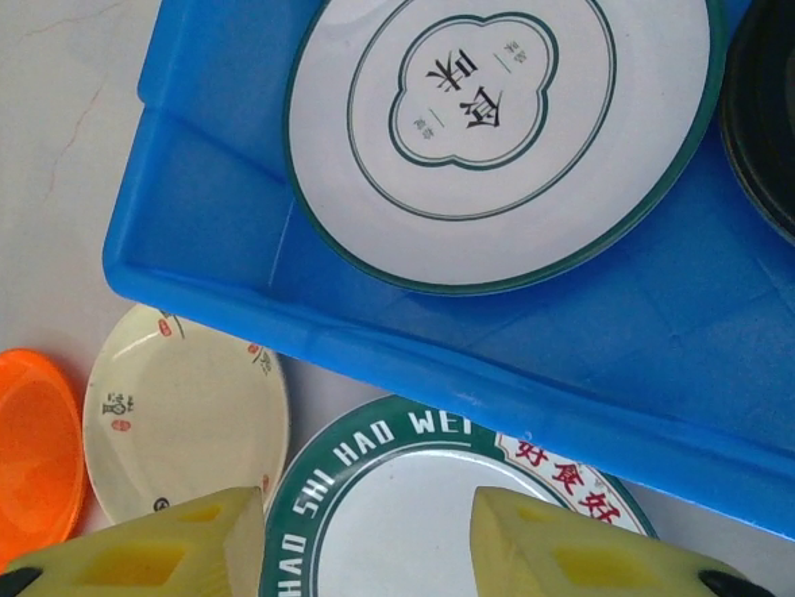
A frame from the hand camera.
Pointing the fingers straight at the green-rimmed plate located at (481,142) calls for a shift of 2.0 inches to the right and 1.5 inches up.
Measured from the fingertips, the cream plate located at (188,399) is 9.4 inches away.
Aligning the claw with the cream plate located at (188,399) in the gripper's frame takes 4.1 inches to the left and 4.2 inches down.
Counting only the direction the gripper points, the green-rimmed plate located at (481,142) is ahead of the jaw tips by 6.9 inches.
